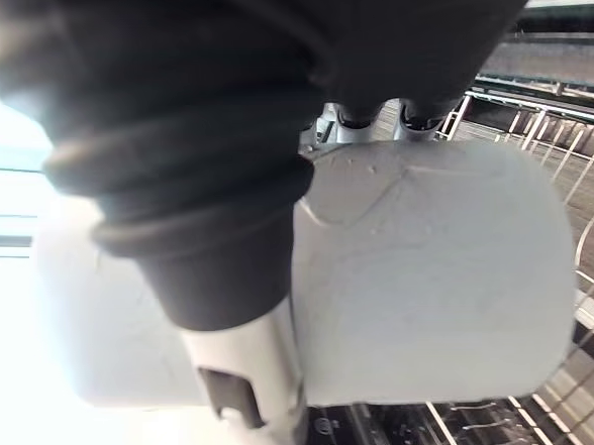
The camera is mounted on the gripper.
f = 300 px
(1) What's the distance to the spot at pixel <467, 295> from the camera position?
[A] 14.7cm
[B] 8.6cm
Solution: B
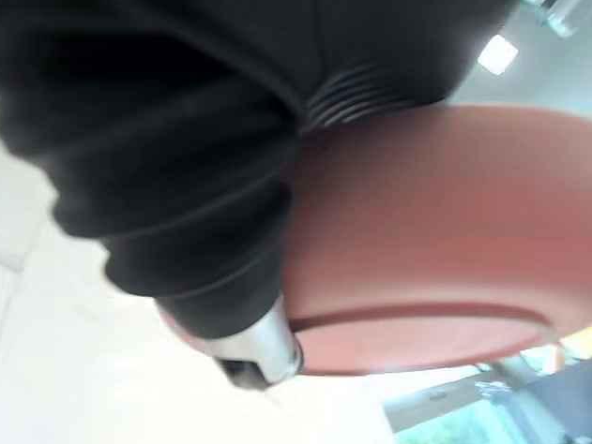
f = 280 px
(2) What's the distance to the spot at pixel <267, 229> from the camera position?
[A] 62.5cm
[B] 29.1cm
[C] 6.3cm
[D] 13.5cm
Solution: C
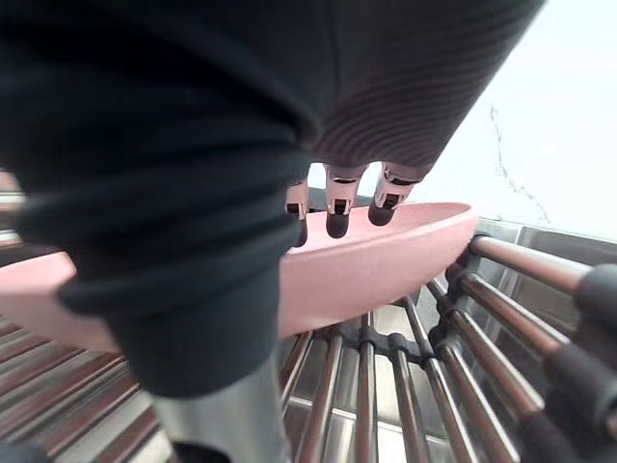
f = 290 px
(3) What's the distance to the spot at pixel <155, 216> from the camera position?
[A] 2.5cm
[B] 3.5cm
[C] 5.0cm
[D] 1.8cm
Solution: C
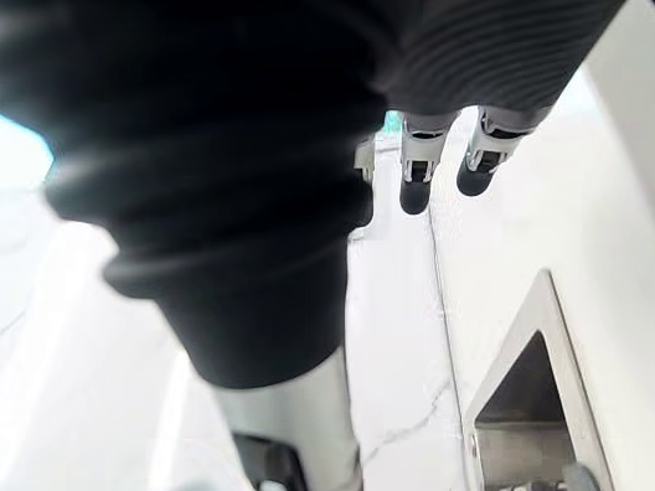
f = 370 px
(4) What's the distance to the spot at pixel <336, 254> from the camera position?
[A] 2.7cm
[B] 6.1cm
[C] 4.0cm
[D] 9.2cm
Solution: B
